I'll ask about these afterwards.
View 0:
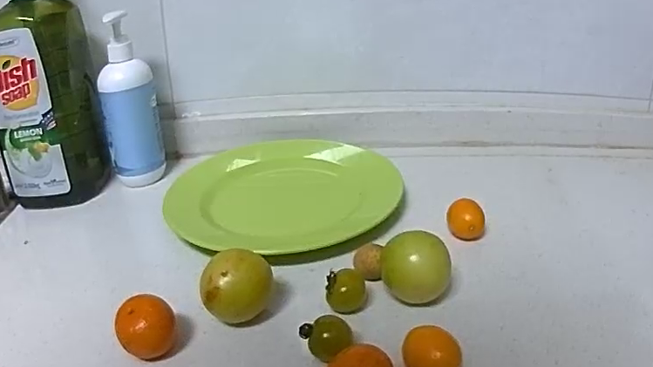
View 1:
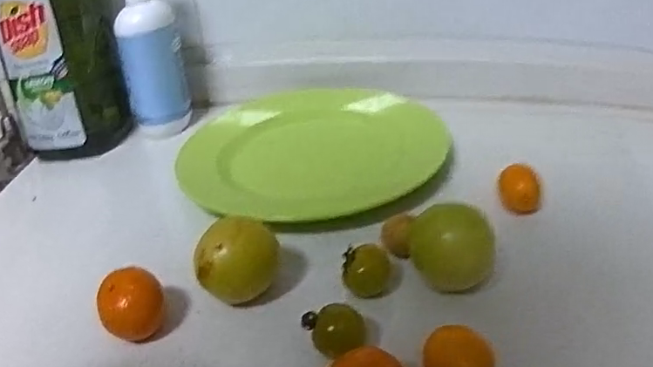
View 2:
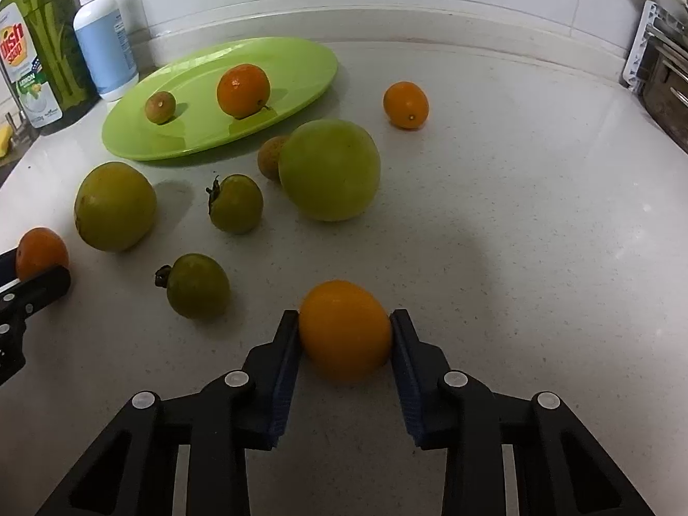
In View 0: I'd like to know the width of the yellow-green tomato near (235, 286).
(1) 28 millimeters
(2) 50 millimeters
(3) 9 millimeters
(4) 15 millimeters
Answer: 2
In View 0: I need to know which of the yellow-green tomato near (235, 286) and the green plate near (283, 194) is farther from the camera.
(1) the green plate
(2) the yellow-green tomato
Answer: 1
